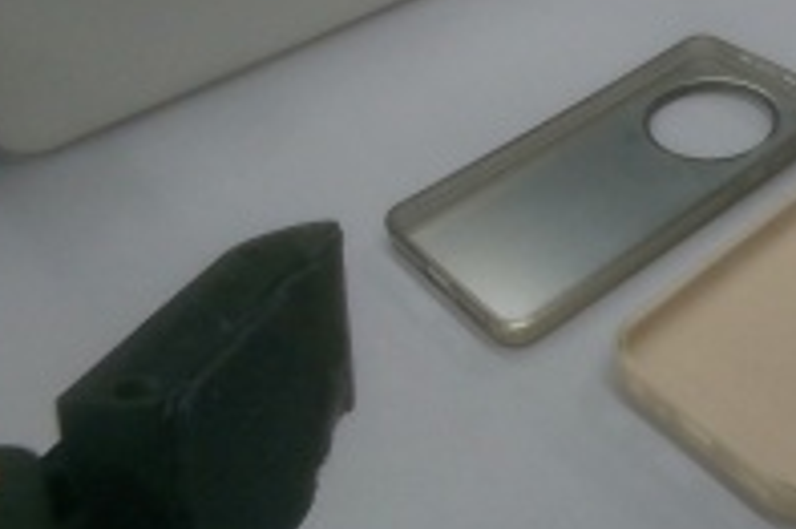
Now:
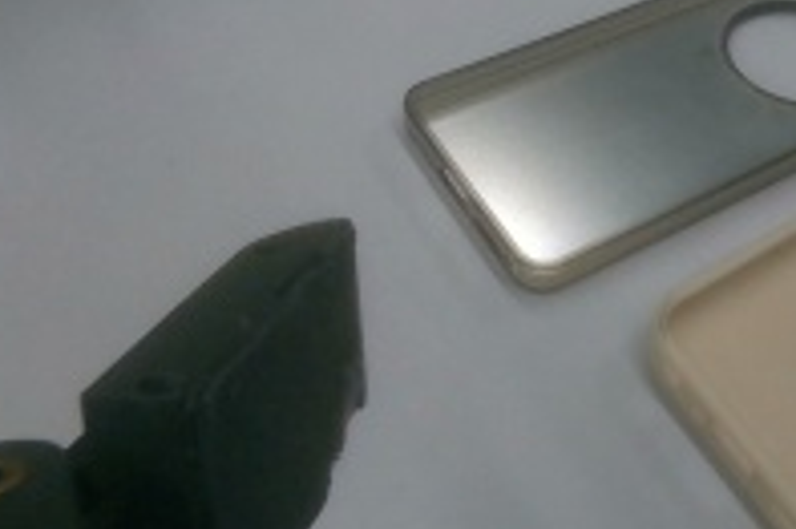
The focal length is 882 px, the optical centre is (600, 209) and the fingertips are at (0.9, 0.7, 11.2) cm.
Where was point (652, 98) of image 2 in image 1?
[592, 180]
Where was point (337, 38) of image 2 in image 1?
[324, 186]
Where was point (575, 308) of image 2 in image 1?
[549, 354]
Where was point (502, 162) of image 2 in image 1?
[475, 252]
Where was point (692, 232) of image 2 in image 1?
[640, 276]
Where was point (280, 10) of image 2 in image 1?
[274, 174]
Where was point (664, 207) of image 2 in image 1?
[612, 258]
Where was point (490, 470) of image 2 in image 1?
[494, 490]
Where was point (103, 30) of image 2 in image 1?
[132, 219]
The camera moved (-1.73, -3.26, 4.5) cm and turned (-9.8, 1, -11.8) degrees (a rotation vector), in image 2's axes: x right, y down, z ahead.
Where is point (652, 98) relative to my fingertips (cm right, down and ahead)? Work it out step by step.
Match in image 1: (592, 180)
Lens distortion: small
Corrected for the turn = (592, 180) rotated by (9.8, -1, 11.8) degrees = (598, 25)
Shift in y = 25 - 98 = -73 px
Pixels from centre = 25 - 209 = -184 px
Depth = (focal length * move down - pixels from centre * move ahead) / shift = (882 * (-3.26) - (-184) * 4.5) / (-73) = (-2875.32 - (-828)) / (-73) = -2047.32 / (-73) = 28.0 cm
Right of the camera = (x - centre x) * depth / focal length = (652 - 600) * 28.0 / 882 = 1.7 cm
Down from the camera = (y - centre y) * depth / focal length = (98 - 209) * 28.0 / 882 = -3.5 cm
From the fingertips = (right, down, depth) - fingertips = (1.7, -3.5, 28.0) - (0.9, 0.7, 11.2) = (0.8, -4.2, 16.8) cm
Would the fingertips close on that exact spot? no
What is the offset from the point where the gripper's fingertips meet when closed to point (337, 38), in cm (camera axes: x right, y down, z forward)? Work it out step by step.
Match in image 1: (324, 186)
Lens distortion: small
Corrected for the turn = (324, 186) rotated by (9.8, -1, 11.8) degrees = (327, -27)
Shift in y = -27 - 38 = -65 px
Pixels from centre = -27 - 209 = -236 px
Depth = (focal length * move down - pixels from centre * move ahead) / shift = (882 * (-3.26) - (-236) * 4.5) / (-65) = (-2875.32 - (-1062)) / (-65) = -1813.32 / (-65) = 27.9 cm
Right of the camera = (x - centre x) * depth / focal length = (337 - 600) * 27.9 / 882 = -8.3 cm
Down from the camera = (y - centre y) * depth / focal length = (38 - 209) * 27.9 / 882 = -5.4 cm
From the fingertips = (right, down, depth) - fingertips = (-8.3, -5.4, 27.9) - (0.9, 0.7, 11.2) = (-9.2, -6.1, 16.7) cm
Would the fingertips close on that exact spot? no
